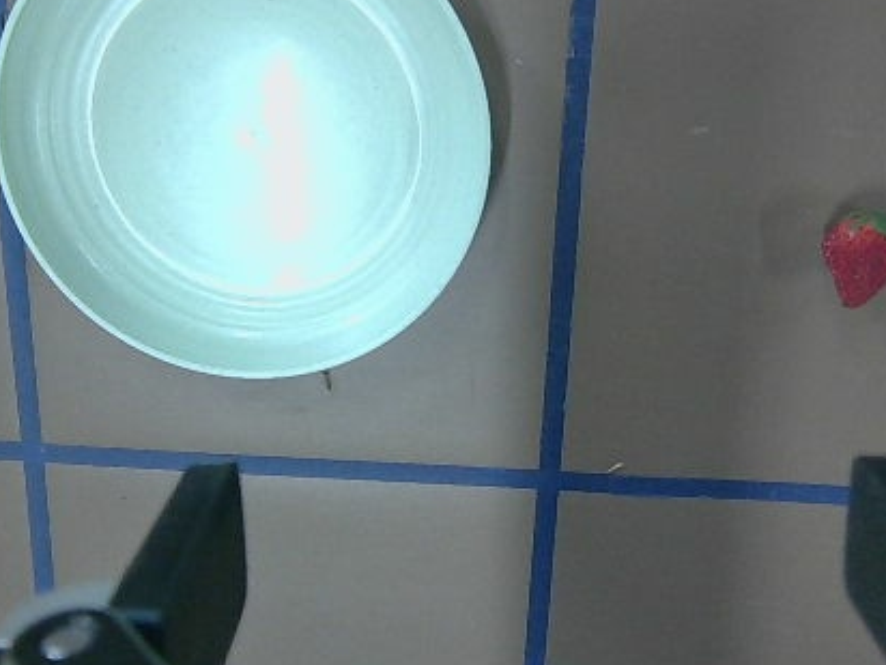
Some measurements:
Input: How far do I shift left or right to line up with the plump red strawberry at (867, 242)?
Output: right by 139 millimeters
